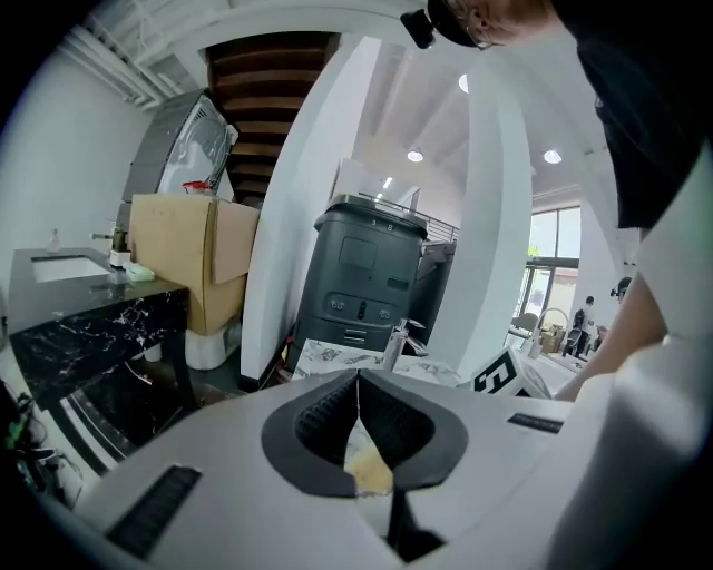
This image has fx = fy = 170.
Range to pixel column 505, row 290?
(1) 27.4 centimetres (2) 49.8 centimetres
(2) 49.8 centimetres
Taking 63 centimetres as the threshold, is pixel column 271, row 353 beyond it from the camera?
(1) No (2) Yes
(2) Yes
How far does the camera sit from pixel column 377, row 410?
(1) 8.2 centimetres (2) 15.3 centimetres
(1) 8.2 centimetres
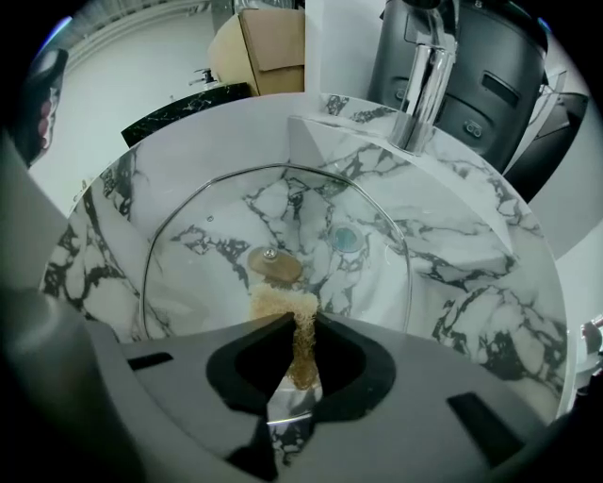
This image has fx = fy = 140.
Range to pixel column 307, row 140?
(1) 21.3 centimetres (2) 12.9 centimetres (3) 7.9 centimetres
(1) 21.3 centimetres
Taking 7 centimetres as the threshold, is pixel column 362, row 156 beyond it from the camera?
(1) Yes (2) No
(1) Yes
How far does the camera sit from pixel column 336, row 212?
(1) 96.4 centimetres (2) 61.5 centimetres (3) 39.3 centimetres (4) 25.1 centimetres
(4) 25.1 centimetres
